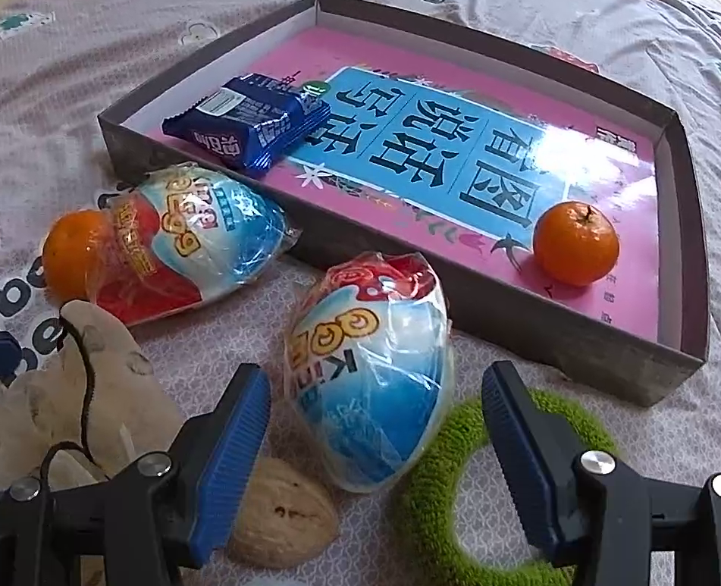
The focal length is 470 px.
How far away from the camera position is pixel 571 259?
6.99 inches

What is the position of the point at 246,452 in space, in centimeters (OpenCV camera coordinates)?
(-2.6, 3.6, 9.9)

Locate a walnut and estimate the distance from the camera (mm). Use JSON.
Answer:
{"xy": [284, 518], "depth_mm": 112}

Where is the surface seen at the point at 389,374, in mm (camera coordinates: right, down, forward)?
(7, 20, 111)

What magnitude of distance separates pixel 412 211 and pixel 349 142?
0.196ft

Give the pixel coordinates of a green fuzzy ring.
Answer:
[496,504]

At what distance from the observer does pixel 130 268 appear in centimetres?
14.2

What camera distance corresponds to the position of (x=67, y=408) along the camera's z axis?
106 mm

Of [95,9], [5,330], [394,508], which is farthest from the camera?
[95,9]

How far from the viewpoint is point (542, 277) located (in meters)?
0.196

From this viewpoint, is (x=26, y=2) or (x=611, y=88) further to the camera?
(x=26, y=2)

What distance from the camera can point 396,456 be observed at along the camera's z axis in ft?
0.355

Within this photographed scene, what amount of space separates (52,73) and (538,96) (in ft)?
1.229

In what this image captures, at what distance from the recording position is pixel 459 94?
11.25 inches

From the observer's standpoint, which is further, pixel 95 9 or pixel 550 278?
pixel 95 9

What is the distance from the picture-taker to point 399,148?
0.798ft

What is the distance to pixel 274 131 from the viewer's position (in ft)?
0.709

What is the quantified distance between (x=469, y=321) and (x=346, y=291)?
2.74 inches

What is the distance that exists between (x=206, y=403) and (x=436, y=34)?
301 mm
